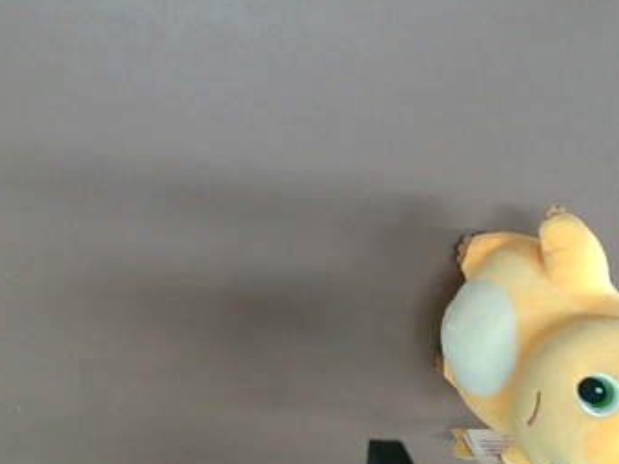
**What's farther from the viewpoint: the spot at pixel (505, 357) or the spot at pixel (99, 366)? Answer in JSON.**
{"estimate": "spot at pixel (99, 366)"}

**Check whether the distance from the camera to the spot at pixel (268, 31) exceeds 0.4 metres. Answer in JSON.**
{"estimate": true}

**What's the range from the camera to the spot at pixel (252, 430) in m? Answer in JSON.**
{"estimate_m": 0.631}

**Depth to the spot at pixel (142, 337), please. (in m) Answer in JSON.**
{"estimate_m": 0.596}

**Next, the distance between the spot at pixel (99, 366) and the spot at pixel (142, 337). (in m) Answer in JSON.**
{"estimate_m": 0.045}

**The spot at pixel (505, 357) from the spot at pixel (208, 281), distance in m? Answer in JSON.**
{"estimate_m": 0.231}

